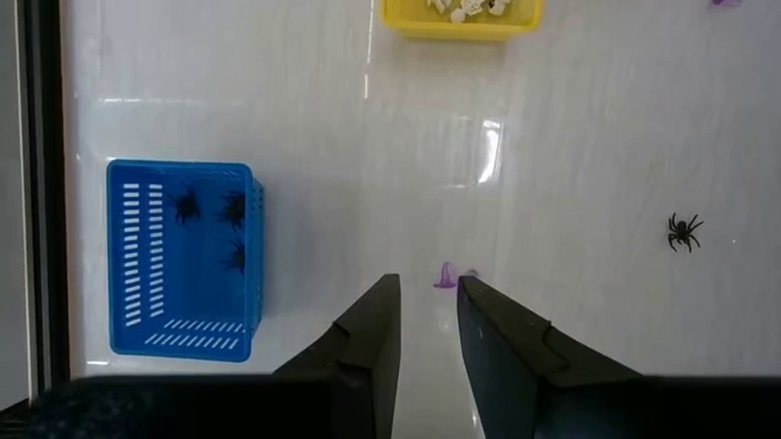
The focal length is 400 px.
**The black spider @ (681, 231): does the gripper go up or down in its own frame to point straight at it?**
It's down in the gripper's frame.

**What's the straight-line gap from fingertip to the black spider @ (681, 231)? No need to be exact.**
I estimate 32 centimeters.

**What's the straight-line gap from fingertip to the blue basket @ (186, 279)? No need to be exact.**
I estimate 32 centimeters.

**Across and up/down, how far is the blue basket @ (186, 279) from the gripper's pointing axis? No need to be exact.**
It's 20 centimeters left and 11 centimeters down in the gripper's frame.

